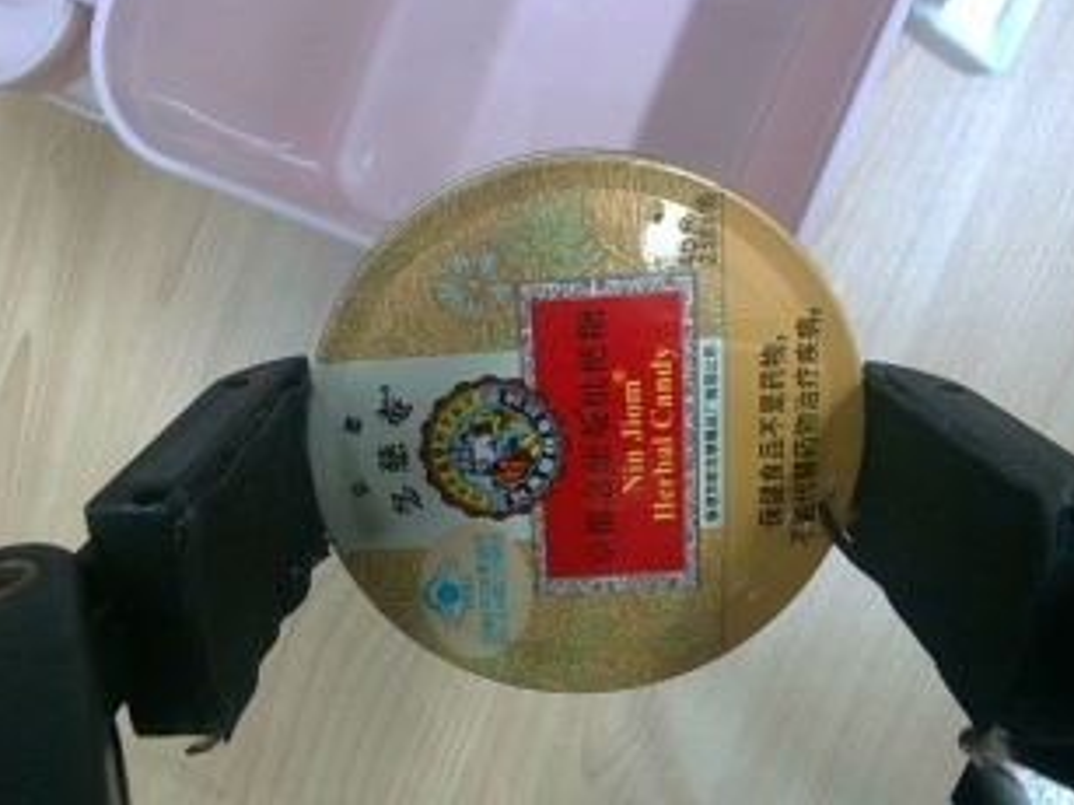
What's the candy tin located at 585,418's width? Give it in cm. roughly 6.6 cm
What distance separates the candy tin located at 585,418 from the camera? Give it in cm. The candy tin located at 585,418 sits about 9.0 cm away.
